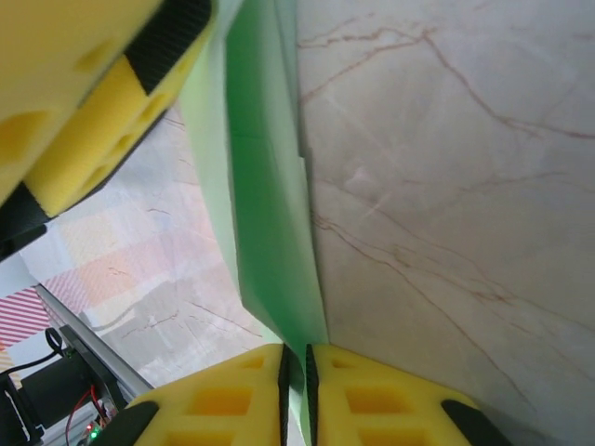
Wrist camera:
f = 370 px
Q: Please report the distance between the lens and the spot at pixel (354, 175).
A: That's 2.5 in.
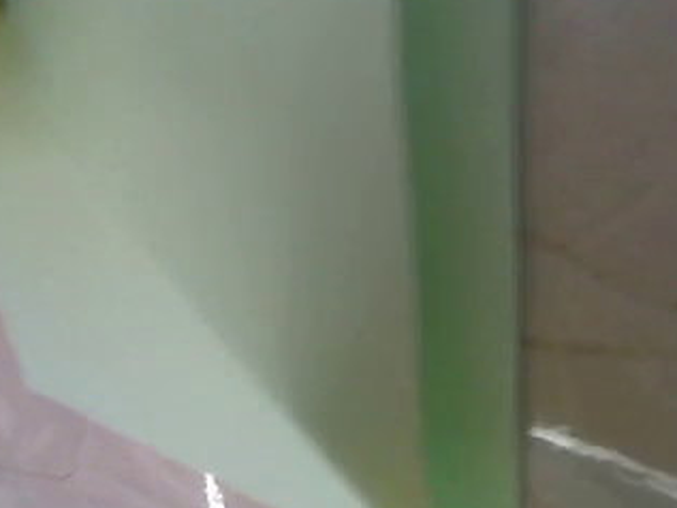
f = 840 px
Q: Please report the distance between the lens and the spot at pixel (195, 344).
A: That's 4.5 in.
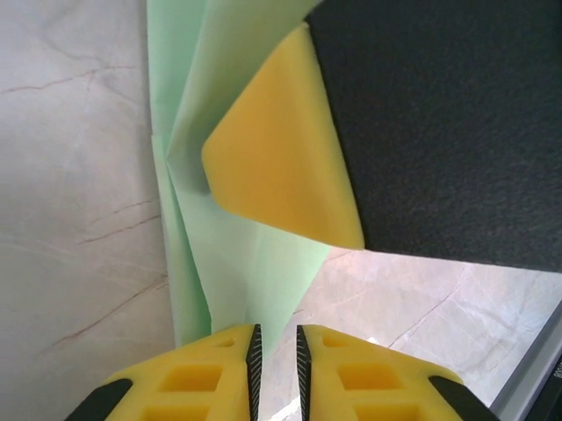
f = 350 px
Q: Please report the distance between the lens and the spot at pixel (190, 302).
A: That's 3.5 in.
